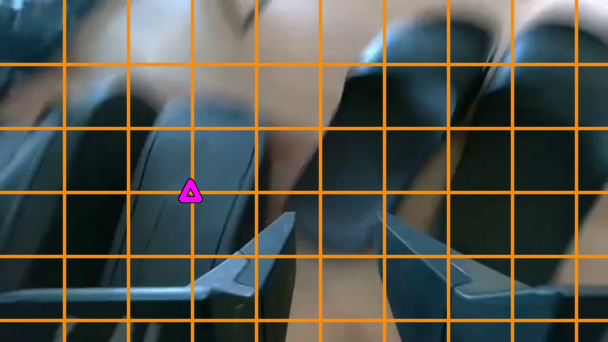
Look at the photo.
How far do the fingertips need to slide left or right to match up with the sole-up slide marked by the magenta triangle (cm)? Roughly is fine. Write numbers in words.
Left: ten centimetres
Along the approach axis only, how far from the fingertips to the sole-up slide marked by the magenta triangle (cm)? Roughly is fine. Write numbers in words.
Eleven centimetres
